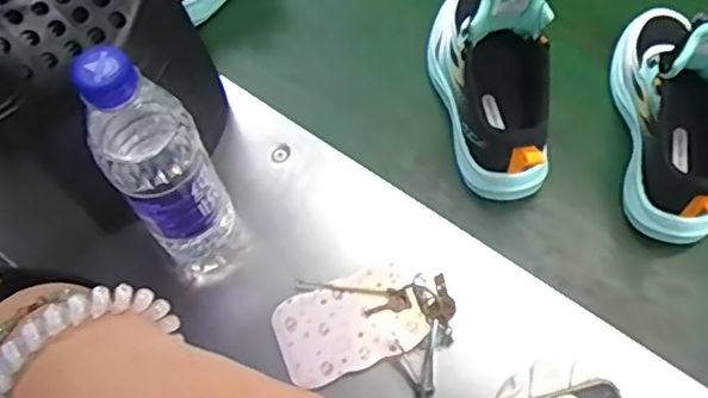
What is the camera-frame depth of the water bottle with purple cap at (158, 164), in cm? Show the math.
Edge pixels: (75, 57), (236, 262)
Real size parallel to the image plane ≈ 17.5 cm
Size in pixels = √((236 - 75)² + (262 - 57)²) = 261 px
Focal length ≈ 710 px
Distance = focal length × real size / size in pixels = 710 × 17.5 / 261 = 47.6 cm
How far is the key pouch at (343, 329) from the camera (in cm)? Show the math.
Edge pixels: (280, 351), (415, 298)
Real size parallel to the image plane ≈ 11.1 cm
Size in pixels = √((415 - 280)² + (351 - 298)²) = 145 px
Distance = focal length × real size / size in pixels = 710 × 11.1 / 145 = 54.4 cm
